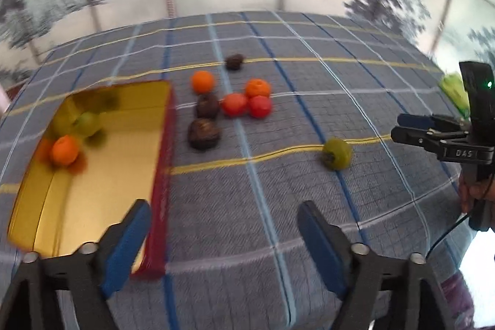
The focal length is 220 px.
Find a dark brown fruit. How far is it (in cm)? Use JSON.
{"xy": [203, 130], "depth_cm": 26.0}
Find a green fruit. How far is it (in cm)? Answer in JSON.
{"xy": [337, 152], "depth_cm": 22.8}
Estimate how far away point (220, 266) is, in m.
0.182
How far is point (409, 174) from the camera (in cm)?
23.1
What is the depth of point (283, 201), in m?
0.221
